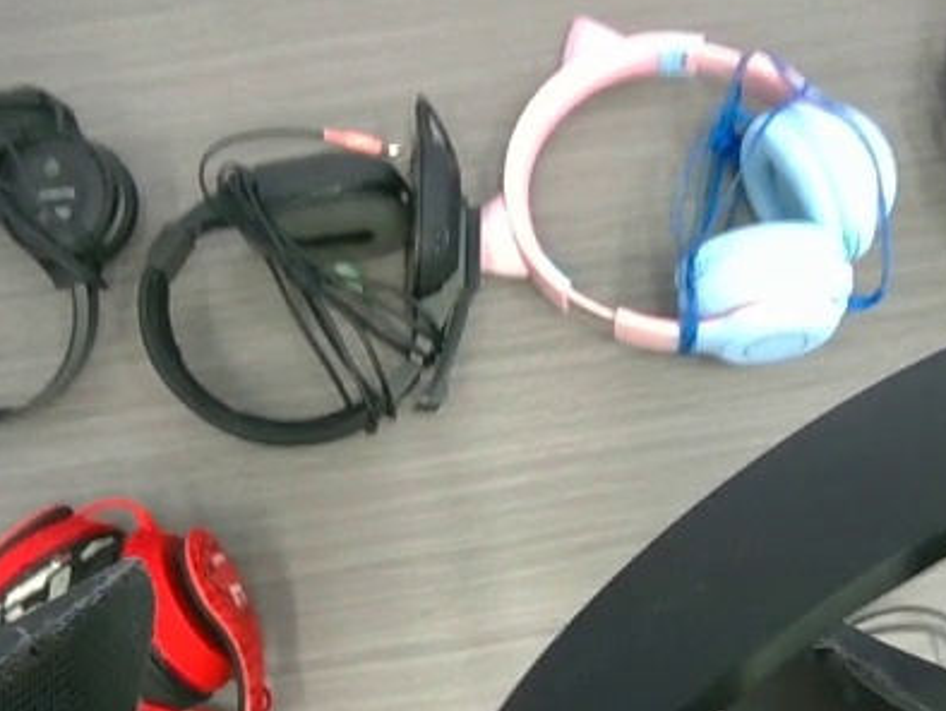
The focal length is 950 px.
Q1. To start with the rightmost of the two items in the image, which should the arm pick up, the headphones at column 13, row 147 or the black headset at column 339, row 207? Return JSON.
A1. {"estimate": "the black headset"}

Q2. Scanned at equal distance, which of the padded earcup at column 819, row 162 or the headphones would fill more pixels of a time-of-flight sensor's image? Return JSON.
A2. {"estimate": "the headphones"}

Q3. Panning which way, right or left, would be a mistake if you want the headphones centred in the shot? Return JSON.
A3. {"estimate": "right"}

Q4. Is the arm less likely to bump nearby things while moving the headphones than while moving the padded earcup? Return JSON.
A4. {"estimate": "no"}

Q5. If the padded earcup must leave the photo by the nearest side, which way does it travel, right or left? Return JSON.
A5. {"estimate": "right"}

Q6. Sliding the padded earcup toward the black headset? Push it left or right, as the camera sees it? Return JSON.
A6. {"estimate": "left"}

